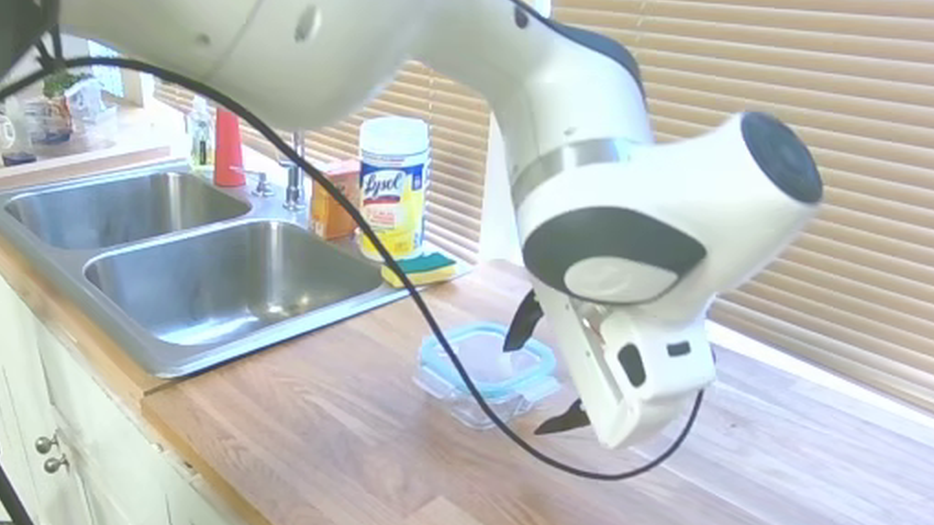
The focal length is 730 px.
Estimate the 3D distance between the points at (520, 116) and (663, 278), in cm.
14.1
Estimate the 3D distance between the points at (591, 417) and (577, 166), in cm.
24.6
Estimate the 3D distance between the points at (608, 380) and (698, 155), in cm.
21.1
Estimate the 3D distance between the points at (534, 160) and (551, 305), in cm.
20.5
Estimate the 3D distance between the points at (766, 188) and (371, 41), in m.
0.247
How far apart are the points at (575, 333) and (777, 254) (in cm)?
18.8
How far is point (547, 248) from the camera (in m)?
0.433
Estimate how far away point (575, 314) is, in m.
0.603
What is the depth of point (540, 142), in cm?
45.3
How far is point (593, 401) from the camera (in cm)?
59.4
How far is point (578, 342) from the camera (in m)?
0.602
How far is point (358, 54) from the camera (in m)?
0.301
